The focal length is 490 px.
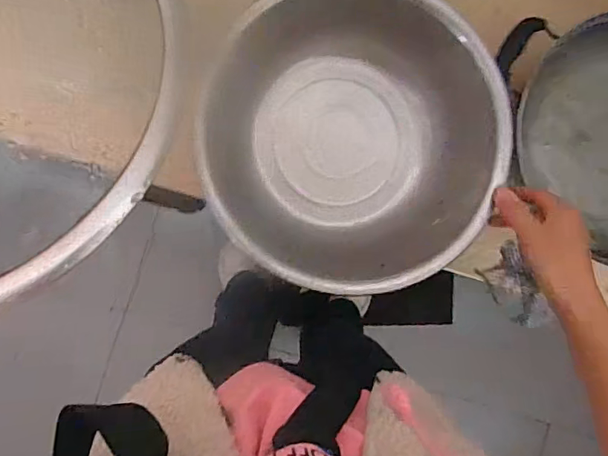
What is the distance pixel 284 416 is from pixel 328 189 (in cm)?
25.8

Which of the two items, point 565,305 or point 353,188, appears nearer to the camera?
point 565,305

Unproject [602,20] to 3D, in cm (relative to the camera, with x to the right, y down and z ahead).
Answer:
(30.9, -21.5, 47.5)

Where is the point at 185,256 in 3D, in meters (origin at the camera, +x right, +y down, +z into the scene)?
(-0.295, 0.065, 1.236)

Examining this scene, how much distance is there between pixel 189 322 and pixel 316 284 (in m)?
0.887

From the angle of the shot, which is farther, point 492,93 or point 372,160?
point 372,160

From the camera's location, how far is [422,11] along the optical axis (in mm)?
433

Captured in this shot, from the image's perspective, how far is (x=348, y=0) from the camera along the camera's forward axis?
0.445 meters

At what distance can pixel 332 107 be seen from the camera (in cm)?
51.0

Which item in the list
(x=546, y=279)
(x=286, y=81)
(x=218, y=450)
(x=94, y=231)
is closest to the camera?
(x=94, y=231)

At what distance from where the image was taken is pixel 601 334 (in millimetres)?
354

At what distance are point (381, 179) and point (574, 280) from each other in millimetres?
219

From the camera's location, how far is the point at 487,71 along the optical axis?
42.9 centimetres

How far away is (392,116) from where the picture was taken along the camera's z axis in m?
0.502

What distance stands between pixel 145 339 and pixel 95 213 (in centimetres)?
104.2

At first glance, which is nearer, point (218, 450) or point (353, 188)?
point (218, 450)

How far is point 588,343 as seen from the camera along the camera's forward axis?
0.359 m

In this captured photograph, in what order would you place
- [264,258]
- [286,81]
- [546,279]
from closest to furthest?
1. [546,279]
2. [264,258]
3. [286,81]

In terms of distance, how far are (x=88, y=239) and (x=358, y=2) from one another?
13.11 inches

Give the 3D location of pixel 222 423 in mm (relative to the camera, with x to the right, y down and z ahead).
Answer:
(-58, 137, 365)

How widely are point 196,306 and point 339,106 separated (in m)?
0.861

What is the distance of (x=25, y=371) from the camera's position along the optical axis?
3.927 feet

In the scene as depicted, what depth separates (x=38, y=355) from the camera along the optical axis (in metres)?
1.204
